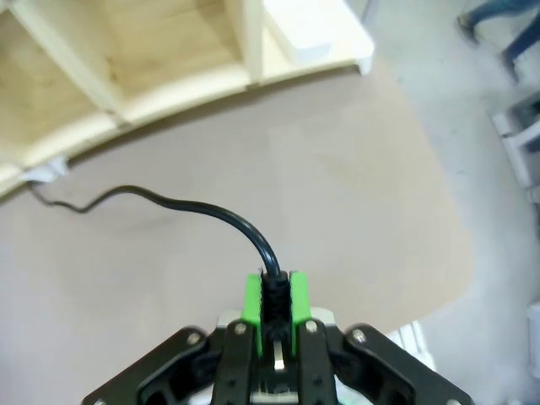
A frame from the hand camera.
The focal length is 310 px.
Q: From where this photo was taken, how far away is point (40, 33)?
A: 187 millimeters.
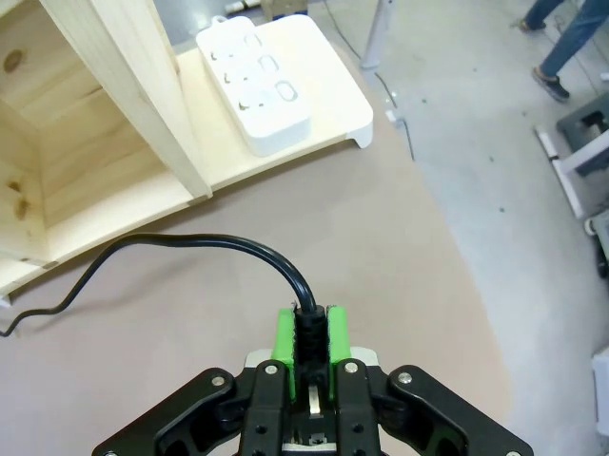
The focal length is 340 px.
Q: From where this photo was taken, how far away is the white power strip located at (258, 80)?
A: 332 millimeters.
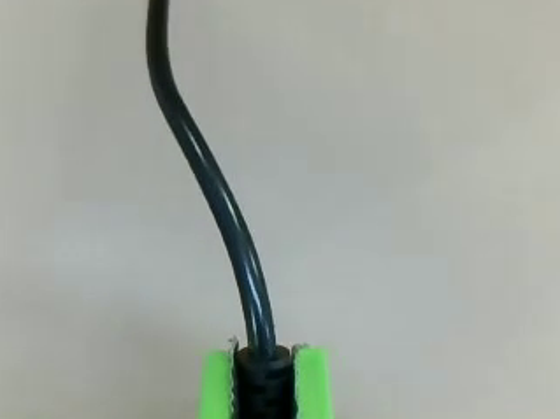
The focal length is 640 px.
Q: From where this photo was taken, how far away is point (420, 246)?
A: 318 millimeters.
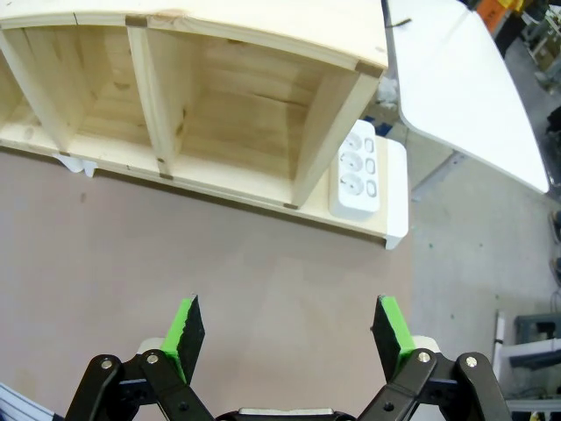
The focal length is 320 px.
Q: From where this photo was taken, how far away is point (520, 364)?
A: 1398 millimeters.
